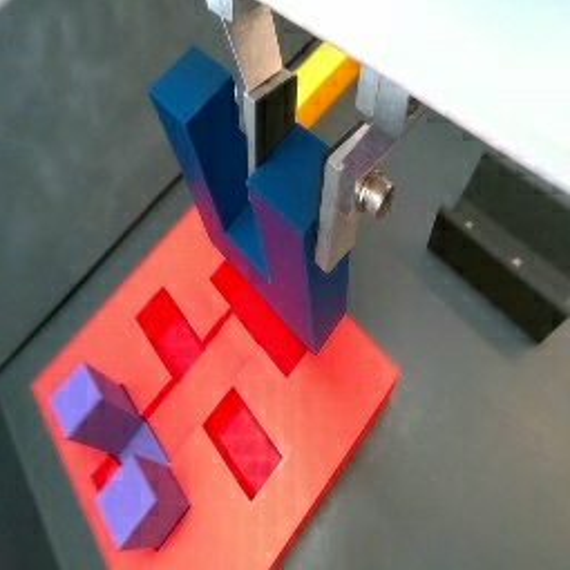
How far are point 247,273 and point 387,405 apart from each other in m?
0.168

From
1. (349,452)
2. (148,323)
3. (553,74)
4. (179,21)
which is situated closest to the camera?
(553,74)

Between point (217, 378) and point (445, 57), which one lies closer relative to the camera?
point (445, 57)

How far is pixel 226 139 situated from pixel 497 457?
28.5 centimetres

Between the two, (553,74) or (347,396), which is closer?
(553,74)

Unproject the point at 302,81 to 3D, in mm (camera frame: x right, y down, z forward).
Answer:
(22, -186, 426)

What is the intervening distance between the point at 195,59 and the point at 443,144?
13.02 inches

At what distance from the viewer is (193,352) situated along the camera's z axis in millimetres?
344

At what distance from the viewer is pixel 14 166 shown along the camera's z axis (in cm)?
36.5

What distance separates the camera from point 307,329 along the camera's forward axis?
0.199m

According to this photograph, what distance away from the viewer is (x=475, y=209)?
14.46 inches

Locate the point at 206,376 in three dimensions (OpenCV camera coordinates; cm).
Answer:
(-6.8, 6.0, 30.3)

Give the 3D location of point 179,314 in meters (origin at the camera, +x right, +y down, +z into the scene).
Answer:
(-0.108, 0.022, 0.358)

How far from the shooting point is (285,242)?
0.148 meters

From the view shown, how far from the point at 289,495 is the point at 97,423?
0.144 meters

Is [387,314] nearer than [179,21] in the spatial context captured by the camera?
Yes

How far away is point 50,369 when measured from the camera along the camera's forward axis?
0.313 m

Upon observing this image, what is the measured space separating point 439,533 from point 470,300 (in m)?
0.161

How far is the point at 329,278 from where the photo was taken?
17.5cm

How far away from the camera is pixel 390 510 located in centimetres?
28.7

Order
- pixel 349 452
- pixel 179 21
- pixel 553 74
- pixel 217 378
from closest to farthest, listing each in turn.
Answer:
pixel 553 74 → pixel 349 452 → pixel 217 378 → pixel 179 21

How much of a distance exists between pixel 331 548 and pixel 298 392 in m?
0.101

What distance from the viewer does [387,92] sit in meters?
0.099
